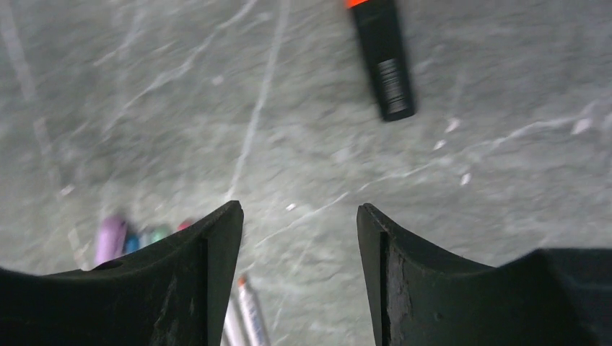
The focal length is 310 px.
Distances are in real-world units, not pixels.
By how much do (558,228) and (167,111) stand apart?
299mm

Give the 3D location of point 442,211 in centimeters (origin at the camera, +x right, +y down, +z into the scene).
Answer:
(9.6, 2.9, 23.0)

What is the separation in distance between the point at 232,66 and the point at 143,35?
0.07 m

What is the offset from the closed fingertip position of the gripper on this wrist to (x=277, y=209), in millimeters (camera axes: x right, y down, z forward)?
(-21, 11, 100)

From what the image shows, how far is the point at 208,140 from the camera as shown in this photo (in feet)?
0.78

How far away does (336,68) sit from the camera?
0.681ft

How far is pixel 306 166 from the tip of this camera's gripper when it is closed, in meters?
0.09

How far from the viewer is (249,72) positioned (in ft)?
0.71

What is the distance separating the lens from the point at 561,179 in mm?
210

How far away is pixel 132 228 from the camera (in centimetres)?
27.8

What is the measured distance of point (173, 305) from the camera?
7.9 cm

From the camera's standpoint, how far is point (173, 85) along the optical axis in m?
0.23

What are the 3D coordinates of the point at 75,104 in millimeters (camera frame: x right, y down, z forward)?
(-187, -53, 245)

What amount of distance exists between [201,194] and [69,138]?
0.12 meters

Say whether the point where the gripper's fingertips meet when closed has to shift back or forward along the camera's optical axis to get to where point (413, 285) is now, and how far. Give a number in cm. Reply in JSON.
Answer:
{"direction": "back", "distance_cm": 7.9}

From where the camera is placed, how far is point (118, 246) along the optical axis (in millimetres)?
270

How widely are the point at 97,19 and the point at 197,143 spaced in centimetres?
11.0

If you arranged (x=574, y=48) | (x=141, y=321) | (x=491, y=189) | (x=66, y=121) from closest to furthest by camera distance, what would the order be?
1. (x=141, y=321)
2. (x=574, y=48)
3. (x=491, y=189)
4. (x=66, y=121)

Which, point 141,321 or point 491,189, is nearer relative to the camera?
point 141,321

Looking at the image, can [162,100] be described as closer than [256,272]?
Yes

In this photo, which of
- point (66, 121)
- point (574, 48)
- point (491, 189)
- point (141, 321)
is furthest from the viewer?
point (66, 121)

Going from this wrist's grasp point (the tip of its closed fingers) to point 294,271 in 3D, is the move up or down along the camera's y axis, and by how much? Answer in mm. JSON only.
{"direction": "down", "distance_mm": 66}

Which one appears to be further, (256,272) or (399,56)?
(256,272)

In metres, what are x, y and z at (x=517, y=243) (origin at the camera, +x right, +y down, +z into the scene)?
(0.152, 0.053, 0.229)

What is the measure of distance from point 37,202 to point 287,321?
9.99 inches

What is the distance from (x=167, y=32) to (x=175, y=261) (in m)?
0.19

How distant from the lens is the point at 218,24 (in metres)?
0.21
